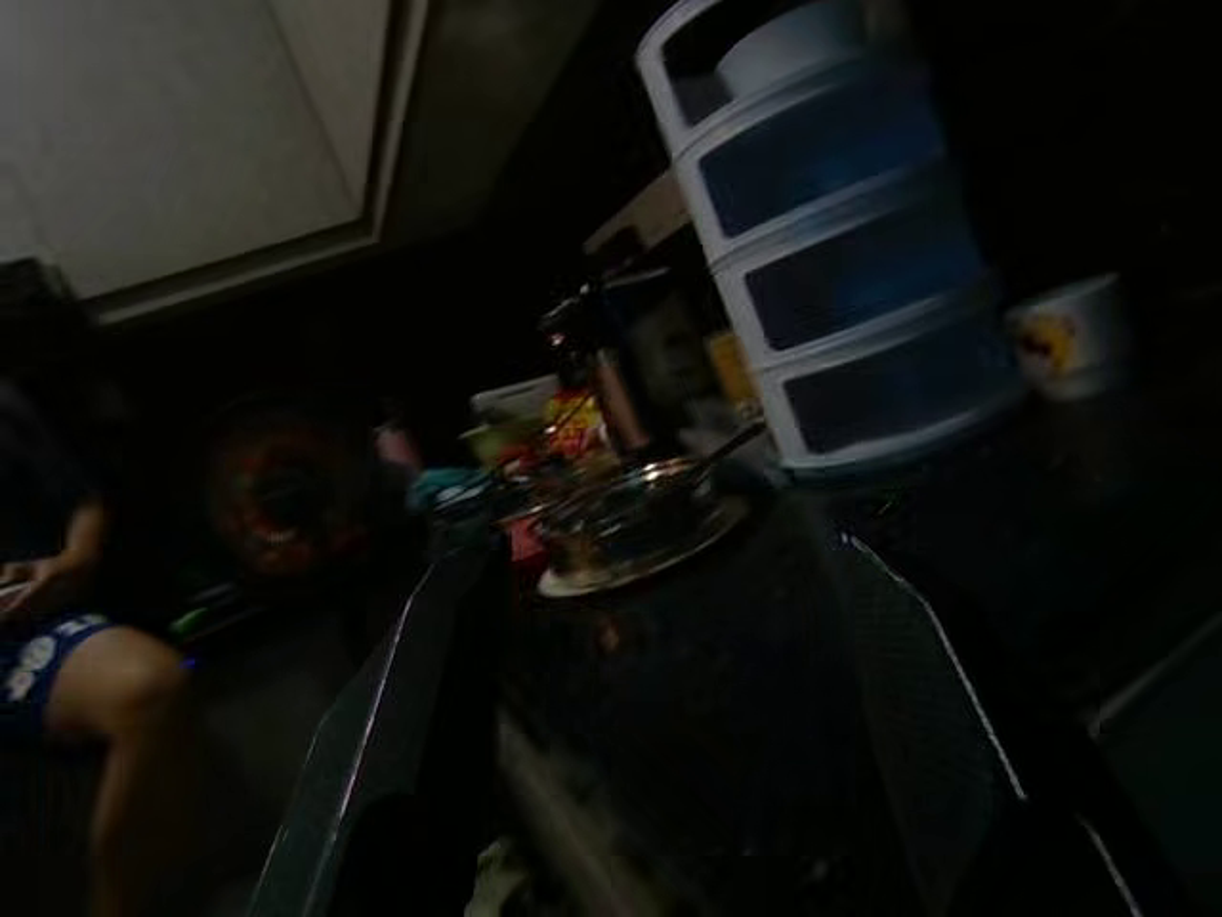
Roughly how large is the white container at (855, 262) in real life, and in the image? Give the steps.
Actual size ≈ 21.3 cm
Endpoints: (732, 316), (965, 216)
Size in pixels = √((965 − 732)² + (316 − 216)²) = 254 px
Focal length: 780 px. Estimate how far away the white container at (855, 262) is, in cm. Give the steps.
Depth = focal length × actual size / size in pixels = 780 × 21.3 / 254 = 65.4 cm
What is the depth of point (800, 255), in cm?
67.2
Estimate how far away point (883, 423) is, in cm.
66.2
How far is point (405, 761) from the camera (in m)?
0.067
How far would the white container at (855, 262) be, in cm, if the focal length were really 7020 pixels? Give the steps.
Depth = focal length × actual size / size in pixels = 7020 × 21.3 / 254 = 588.7 cm
